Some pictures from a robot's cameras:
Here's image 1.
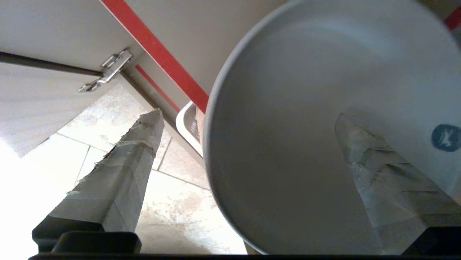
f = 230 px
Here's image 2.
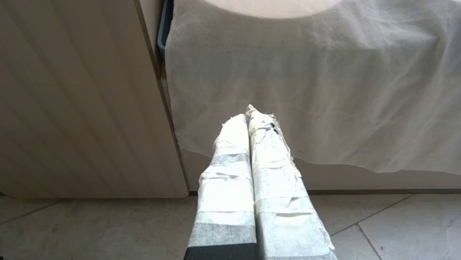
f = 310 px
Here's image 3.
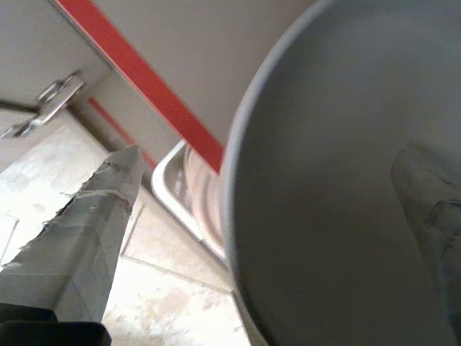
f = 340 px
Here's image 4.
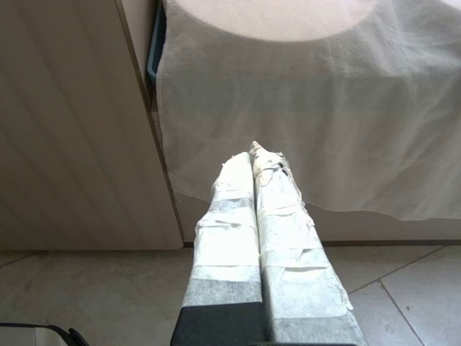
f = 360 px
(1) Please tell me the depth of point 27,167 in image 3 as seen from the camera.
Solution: Maybe 57.6 centimetres.
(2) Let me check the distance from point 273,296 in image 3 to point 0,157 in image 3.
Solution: Close to 49.4 centimetres.
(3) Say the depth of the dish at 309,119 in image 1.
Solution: Depth: 11.5 centimetres.
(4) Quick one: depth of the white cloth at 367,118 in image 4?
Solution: Its depth is about 38.7 centimetres.
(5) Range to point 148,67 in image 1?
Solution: Roughly 52.5 centimetres from the viewpoint.
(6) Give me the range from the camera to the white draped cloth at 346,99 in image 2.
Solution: 40.8 centimetres.
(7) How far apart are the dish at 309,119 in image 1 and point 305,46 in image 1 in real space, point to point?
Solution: approx 3.4 centimetres
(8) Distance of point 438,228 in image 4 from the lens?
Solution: Approximately 64.0 centimetres.
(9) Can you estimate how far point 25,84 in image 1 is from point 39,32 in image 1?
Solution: ~8.0 centimetres
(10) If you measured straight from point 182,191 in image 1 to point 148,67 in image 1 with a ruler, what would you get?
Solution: About 34.7 centimetres apart.
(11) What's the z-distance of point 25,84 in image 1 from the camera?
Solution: It's roughly 26.7 centimetres from the lens.
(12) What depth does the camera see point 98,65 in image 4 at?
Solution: It's roughly 31.5 centimetres from the lens.
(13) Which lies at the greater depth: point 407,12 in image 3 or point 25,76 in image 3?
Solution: Point 25,76 in image 3, by depth.
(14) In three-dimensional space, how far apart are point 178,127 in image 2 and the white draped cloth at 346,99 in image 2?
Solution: About 23.6 centimetres.
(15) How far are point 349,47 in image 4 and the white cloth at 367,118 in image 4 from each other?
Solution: That's roughly 8.0 centimetres.
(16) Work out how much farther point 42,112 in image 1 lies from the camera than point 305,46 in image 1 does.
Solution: Estimated 27.3 centimetres.
